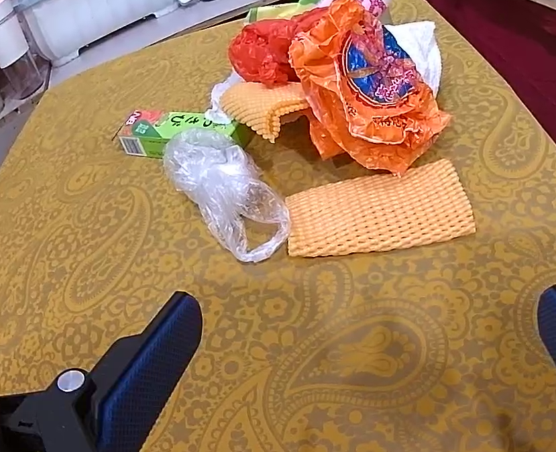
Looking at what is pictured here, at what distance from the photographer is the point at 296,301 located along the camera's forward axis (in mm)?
275

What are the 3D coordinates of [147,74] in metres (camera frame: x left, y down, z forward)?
(0.206, -0.218, 0.572)

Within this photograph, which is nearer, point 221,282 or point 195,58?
point 221,282

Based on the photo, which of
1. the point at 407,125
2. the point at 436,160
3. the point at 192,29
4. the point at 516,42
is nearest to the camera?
the point at 407,125

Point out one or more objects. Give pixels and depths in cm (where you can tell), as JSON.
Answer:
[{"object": "table", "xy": [298, 406], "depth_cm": 22.9}, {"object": "foam net", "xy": [382, 208]}, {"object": "clear bag", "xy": [225, 184]}, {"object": "orange bag", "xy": [365, 90], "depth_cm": 27.8}]

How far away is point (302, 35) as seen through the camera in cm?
26.7

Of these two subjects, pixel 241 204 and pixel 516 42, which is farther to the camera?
pixel 516 42

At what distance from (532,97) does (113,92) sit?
75.4cm

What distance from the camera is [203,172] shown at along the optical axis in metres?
0.318

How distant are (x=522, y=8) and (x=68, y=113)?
784 millimetres

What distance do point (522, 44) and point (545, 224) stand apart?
0.548 m

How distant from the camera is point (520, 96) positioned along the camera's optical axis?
0.689 m

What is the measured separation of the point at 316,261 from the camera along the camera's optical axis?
29.0cm

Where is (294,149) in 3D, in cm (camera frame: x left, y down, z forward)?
(-1.5, -7.0, 37.1)

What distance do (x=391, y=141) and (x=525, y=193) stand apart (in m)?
0.117

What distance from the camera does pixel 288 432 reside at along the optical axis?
0.219 meters

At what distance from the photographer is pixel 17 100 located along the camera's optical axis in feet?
2.380

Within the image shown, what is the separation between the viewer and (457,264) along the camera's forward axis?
0.843 feet
